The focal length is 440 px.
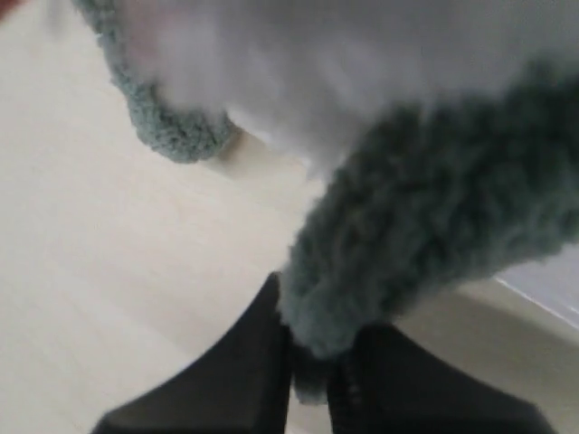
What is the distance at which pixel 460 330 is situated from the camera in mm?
150

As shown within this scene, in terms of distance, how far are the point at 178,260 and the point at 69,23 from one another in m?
0.151

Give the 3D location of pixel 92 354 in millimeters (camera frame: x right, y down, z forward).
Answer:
(-101, 80, 232)

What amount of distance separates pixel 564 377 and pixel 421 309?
45 mm

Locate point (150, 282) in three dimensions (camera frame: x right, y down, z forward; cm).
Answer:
(-6.6, 4.0, 21.5)

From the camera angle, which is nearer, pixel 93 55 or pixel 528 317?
pixel 528 317

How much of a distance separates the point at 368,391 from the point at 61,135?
0.792ft

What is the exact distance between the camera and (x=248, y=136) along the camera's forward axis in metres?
0.191

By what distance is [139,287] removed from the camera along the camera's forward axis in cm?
21.9

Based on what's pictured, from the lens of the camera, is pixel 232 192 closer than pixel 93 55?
Yes

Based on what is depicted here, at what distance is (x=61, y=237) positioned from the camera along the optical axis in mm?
247

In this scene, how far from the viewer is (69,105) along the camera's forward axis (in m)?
0.248

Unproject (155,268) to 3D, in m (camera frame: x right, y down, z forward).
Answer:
(-0.064, 0.033, 0.214)

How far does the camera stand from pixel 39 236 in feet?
0.840

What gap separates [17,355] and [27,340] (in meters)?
0.014

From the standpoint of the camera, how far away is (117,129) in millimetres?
230

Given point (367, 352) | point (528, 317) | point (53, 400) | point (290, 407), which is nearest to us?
point (367, 352)

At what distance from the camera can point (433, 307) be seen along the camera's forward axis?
15.4 centimetres

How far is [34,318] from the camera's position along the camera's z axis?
0.255 meters

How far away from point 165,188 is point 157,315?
0.197 feet

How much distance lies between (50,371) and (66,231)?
7.8cm

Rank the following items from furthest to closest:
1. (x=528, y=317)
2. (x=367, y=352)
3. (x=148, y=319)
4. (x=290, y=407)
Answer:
(x=148, y=319) → (x=290, y=407) → (x=528, y=317) → (x=367, y=352)

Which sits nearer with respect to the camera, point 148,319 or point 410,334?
point 410,334
